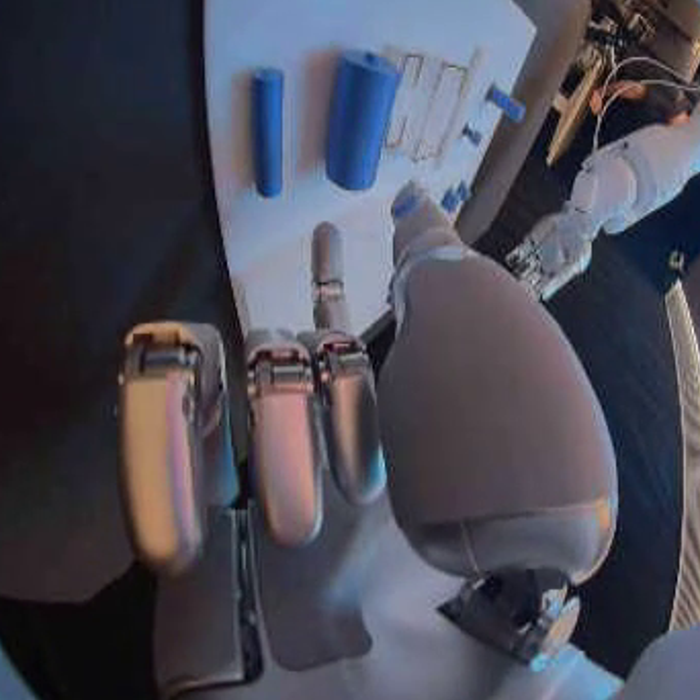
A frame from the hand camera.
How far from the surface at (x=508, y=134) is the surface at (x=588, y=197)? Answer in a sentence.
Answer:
The distance is about 0.168 m.
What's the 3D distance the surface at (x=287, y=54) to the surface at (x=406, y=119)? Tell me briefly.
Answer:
About 0.096 m, straight-line.
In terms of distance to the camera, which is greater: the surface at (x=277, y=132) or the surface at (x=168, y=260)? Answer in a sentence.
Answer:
The surface at (x=168, y=260) is more distant.
